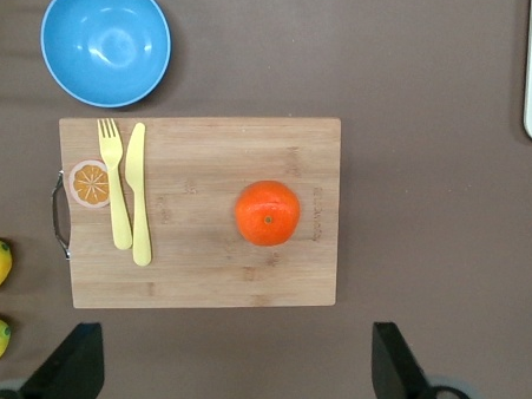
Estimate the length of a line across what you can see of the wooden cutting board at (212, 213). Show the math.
Real span ≈ 32.0 cm
Endpoints: (70, 213), (337, 213)
Span in pixels = 337 - 70 = 267 px
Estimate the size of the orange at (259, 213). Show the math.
Real span ≈ 7.0 cm
Endpoints: (235, 213), (299, 213)
Span in pixels = 299 - 235 = 64 px
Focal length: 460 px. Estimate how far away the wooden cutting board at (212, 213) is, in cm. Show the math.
Distance from the camera = focal length × real span / span in pixels = 460 × 32.0 / 267 = 55.1 cm
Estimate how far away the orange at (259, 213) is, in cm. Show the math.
Distance from the camera = focal length × real span / span in pixels = 460 × 7.0 / 64 = 50.3 cm
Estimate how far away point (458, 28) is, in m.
0.536
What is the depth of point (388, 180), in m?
0.563
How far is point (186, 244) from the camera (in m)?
0.555
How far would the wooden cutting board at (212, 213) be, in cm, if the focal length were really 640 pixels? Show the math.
Distance from the camera = focal length × real span / span in pixels = 640 × 32.0 / 267 = 76.7 cm
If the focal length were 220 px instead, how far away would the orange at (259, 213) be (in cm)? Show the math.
Distance from the camera = focal length × real span / span in pixels = 220 × 7.0 / 64 = 24.1 cm
